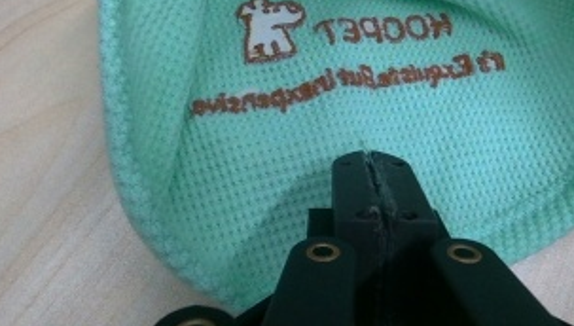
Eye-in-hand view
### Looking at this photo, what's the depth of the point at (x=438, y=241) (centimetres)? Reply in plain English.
The point at (x=438, y=241) is at a depth of 7.2 centimetres.

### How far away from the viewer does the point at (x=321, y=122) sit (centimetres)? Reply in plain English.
The range from the camera to the point at (x=321, y=122) is 10.9 centimetres.

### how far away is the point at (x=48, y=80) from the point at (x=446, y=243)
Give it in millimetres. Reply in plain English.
Straight-line distance, the point at (x=446, y=243) to the point at (x=48, y=80): 117 millimetres.

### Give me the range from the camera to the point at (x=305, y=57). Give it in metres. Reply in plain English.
The point at (x=305, y=57) is at a depth of 0.125 metres.

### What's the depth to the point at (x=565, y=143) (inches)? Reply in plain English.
The point at (x=565, y=143) appears at a camera distance of 4.6 inches.

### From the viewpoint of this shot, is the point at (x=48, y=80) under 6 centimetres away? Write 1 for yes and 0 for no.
0

